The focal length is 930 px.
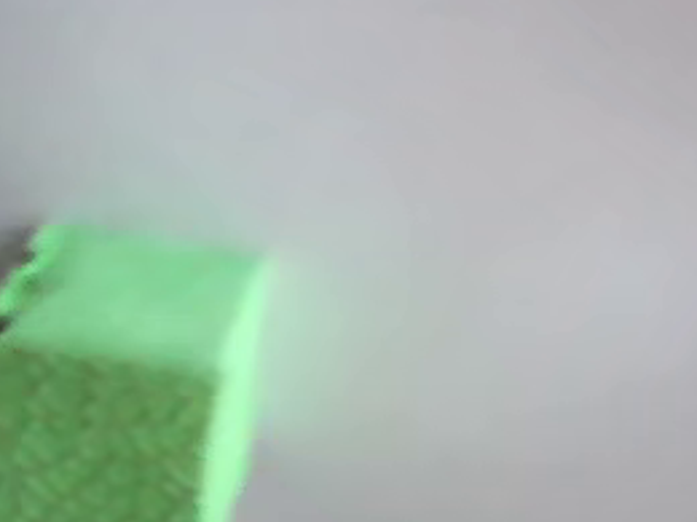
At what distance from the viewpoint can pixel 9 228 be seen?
5.10 inches

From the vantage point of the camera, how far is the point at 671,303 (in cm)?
12.6

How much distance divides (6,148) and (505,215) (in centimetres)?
6.8

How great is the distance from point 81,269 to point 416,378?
0.049 meters

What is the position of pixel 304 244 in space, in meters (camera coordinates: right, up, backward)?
(-0.006, 0.002, -0.127)

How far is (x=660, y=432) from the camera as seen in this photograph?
0.441 ft

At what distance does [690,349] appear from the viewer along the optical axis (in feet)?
0.421

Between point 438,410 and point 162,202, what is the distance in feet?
0.159

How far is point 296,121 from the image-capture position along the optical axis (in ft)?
0.392

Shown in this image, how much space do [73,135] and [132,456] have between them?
0.046m

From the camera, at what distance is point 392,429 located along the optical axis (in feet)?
0.455

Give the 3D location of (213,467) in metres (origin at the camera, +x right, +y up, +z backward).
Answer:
(-0.015, -0.024, -0.107)

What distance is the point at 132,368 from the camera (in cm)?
9.8

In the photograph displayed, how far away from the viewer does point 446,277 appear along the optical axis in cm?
12.7

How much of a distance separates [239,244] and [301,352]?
0.060 ft

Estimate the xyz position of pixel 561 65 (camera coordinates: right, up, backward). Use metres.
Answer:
(0.025, 0.023, -0.114)

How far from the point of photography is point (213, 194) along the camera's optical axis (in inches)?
4.90
